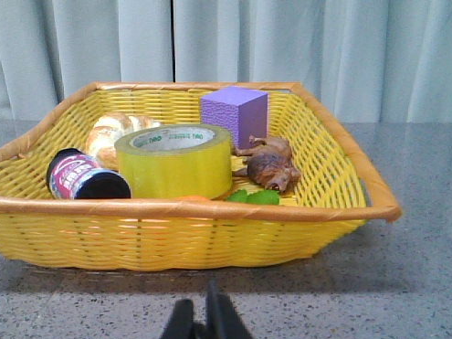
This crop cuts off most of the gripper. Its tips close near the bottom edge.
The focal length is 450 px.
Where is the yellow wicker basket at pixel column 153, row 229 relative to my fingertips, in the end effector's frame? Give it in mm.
29mm left, 35mm down and 150mm forward.
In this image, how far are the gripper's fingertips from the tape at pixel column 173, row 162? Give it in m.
0.276m.
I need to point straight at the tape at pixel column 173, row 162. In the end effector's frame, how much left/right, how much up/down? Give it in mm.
24mm left and 26mm down.
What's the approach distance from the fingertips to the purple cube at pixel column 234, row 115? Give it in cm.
41.4cm.
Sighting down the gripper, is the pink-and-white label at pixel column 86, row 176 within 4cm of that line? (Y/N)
N.
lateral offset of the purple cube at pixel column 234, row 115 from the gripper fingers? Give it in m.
0.038m right.
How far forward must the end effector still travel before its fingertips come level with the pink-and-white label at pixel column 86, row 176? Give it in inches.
9.1in.
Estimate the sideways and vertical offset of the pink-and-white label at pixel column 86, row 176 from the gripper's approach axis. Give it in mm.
88mm left and 26mm down.
